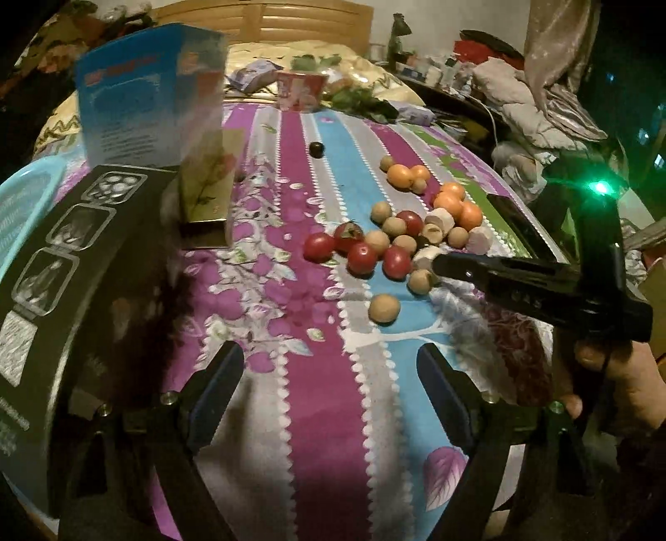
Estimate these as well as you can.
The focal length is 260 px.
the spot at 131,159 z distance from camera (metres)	0.120
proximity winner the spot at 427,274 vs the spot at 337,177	spot at 427,274
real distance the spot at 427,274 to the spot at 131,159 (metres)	0.253
